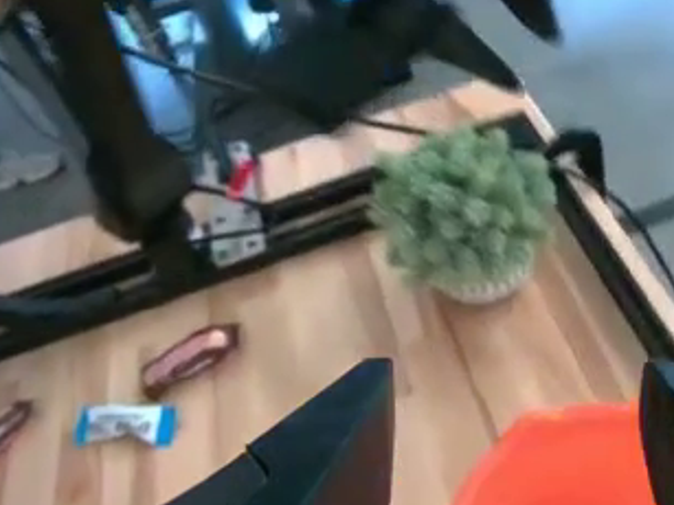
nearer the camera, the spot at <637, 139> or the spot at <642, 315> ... The spot at <642, 315>.
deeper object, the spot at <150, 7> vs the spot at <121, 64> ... The spot at <150, 7>.
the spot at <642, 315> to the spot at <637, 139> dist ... 1.536 metres.
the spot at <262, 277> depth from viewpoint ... 0.731 metres.
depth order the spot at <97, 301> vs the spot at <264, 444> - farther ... The spot at <97, 301>.
